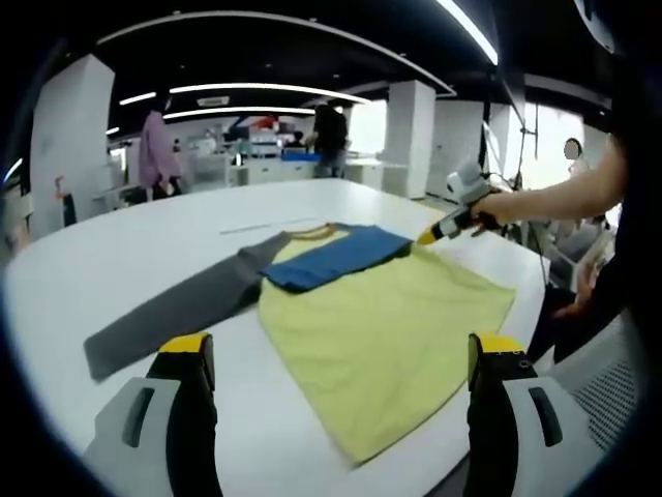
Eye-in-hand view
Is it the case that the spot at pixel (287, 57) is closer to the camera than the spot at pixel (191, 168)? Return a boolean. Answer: false
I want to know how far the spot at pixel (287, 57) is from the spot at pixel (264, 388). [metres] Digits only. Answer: 4.49
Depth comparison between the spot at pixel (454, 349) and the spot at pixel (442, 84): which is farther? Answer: spot at pixel (442, 84)
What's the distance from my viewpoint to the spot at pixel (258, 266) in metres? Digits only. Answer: 0.35
